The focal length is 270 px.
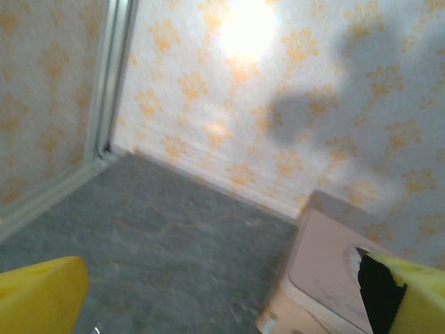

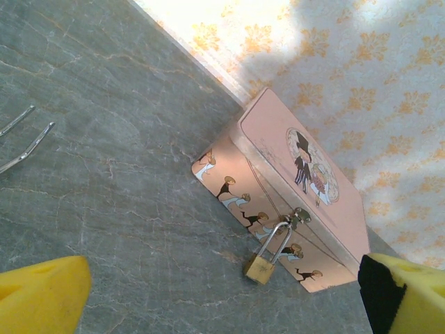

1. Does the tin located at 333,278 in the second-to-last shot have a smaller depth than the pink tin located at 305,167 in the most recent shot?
yep
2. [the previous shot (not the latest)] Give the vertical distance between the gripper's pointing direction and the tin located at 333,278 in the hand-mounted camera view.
down: 170 millimetres
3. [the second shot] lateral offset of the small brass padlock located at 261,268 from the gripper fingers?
right: 42 millimetres
